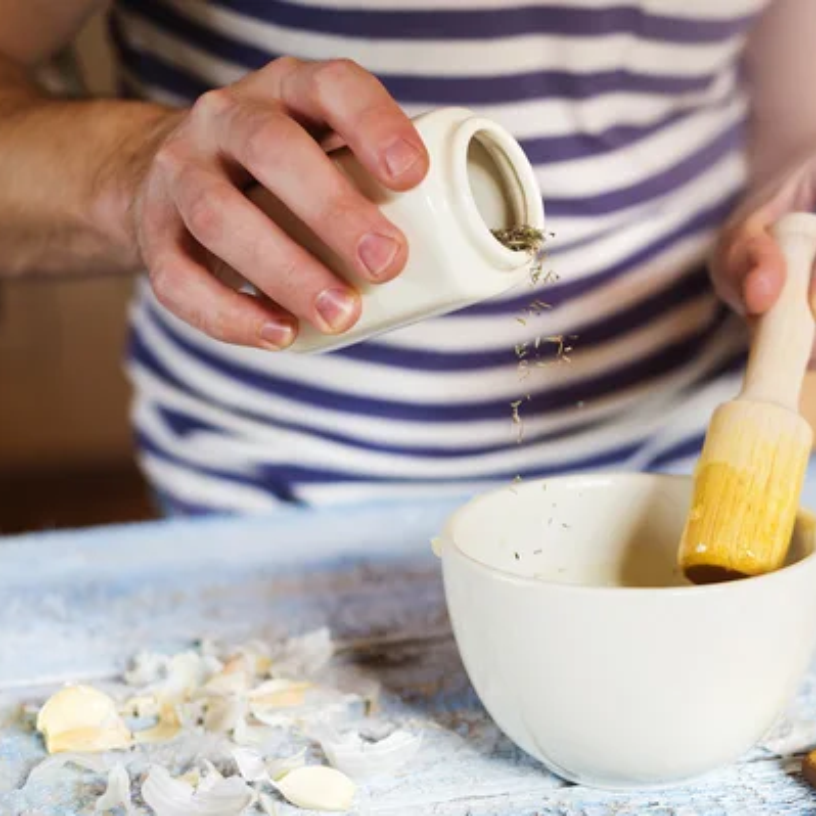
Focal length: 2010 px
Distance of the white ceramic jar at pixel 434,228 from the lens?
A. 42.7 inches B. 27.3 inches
B

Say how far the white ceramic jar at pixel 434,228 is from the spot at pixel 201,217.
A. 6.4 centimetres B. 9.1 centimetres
B

